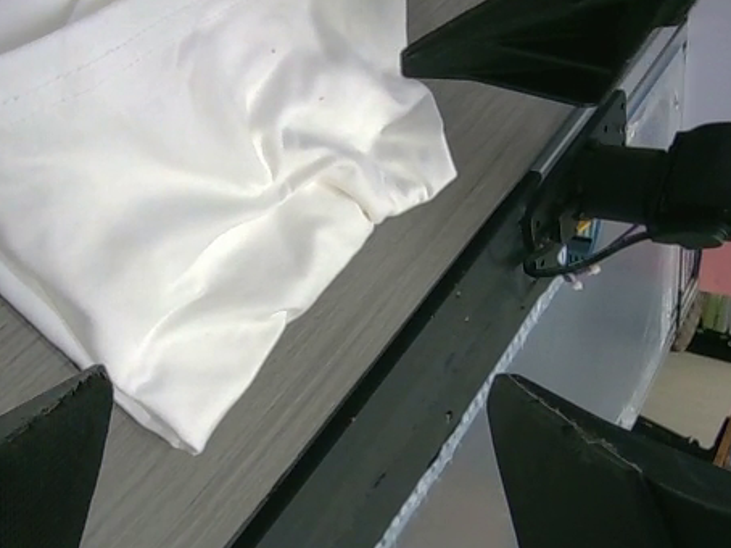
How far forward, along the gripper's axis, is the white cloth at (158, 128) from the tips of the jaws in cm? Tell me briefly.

9.7 cm from the fingertips.

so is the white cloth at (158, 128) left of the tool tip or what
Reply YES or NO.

YES

